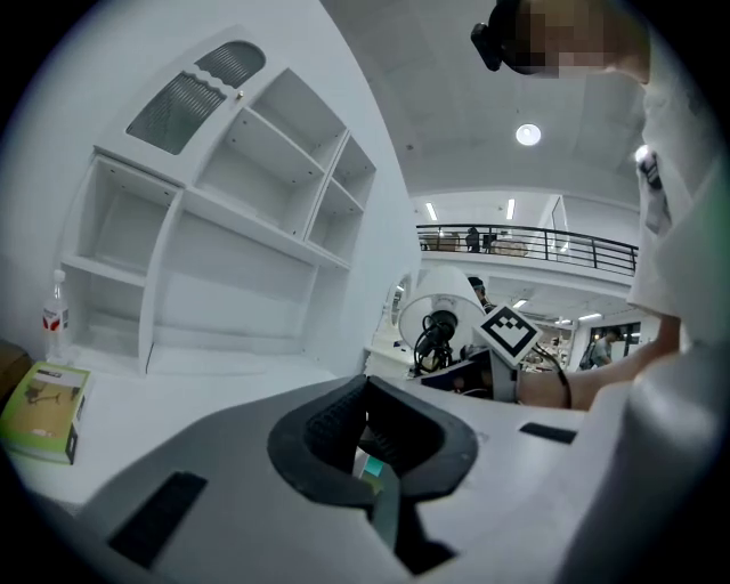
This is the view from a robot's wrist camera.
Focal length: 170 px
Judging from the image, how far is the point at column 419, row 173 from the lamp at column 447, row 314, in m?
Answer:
5.99
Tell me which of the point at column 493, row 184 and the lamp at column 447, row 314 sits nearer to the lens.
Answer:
lamp at column 447, row 314
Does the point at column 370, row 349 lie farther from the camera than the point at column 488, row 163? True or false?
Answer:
false
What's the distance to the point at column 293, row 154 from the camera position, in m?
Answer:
0.54
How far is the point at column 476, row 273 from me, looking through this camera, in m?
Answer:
3.96
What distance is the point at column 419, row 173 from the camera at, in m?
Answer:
4.70
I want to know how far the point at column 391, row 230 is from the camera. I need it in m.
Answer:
1.67
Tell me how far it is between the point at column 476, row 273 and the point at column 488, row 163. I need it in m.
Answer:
3.25
